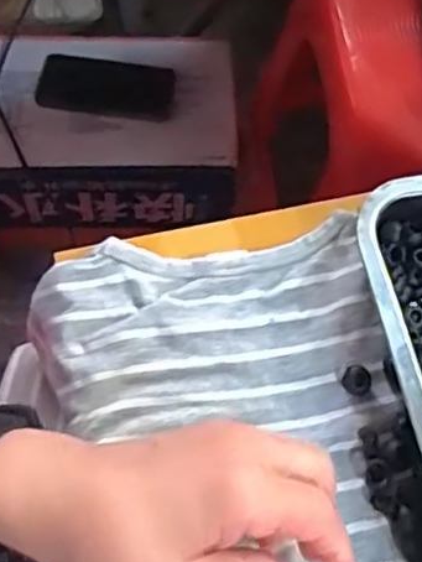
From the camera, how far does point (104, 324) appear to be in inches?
17.05

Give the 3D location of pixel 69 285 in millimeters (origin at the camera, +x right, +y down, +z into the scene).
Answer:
(-81, 1, 441)

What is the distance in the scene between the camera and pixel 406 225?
0.439 m

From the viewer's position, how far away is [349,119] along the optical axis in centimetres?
66.4

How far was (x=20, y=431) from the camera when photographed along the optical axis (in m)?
0.354

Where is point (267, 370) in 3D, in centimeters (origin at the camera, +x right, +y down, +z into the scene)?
(3.2, 4.8, 43.1)

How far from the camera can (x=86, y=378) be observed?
0.421m

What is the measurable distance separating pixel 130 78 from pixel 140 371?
573mm

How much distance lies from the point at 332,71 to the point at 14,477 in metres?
0.474

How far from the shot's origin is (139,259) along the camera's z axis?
17.59 inches

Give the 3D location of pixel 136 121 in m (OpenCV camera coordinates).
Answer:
(-0.091, -0.194, 0.889)

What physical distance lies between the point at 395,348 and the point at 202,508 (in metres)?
0.131

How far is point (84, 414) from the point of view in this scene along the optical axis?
1.365ft

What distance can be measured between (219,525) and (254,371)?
0.402 ft

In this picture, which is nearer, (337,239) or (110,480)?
(110,480)

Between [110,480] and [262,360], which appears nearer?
[110,480]

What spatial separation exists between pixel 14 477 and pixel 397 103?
0.458 metres

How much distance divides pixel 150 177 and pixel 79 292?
1.528ft

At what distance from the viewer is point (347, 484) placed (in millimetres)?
411

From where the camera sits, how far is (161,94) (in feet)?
2.956
